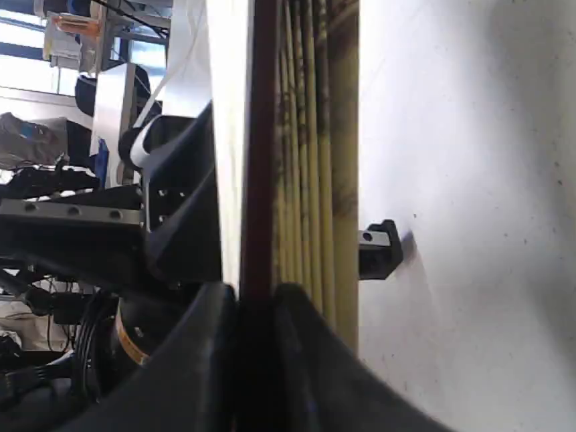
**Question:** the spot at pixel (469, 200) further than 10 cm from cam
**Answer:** yes

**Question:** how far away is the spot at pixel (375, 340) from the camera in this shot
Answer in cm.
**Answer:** Around 28.9 cm.

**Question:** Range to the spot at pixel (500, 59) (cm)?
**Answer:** Estimated at 21.5 cm.

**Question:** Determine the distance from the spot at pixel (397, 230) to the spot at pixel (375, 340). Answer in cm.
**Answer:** That's roughly 5.3 cm.

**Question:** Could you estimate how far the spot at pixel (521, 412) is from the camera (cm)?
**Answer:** About 20.3 cm.

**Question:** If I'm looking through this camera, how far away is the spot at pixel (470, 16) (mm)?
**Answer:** About 230 mm.

